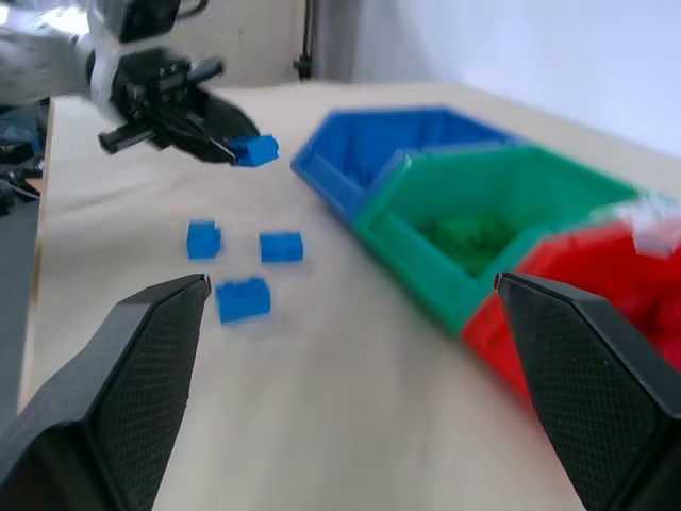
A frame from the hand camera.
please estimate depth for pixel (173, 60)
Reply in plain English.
Relative to the camera, pixel (173, 60) sits at a depth of 29.7cm.
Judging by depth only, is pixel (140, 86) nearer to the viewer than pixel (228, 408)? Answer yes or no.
no
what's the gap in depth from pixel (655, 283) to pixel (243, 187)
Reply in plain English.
Depth-wise, pixel (243, 187) exceeds pixel (655, 283) by 14.4cm.
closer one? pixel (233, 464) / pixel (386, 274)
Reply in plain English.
The nearer to the camera, of pixel (233, 464) and pixel (386, 274), is pixel (233, 464).
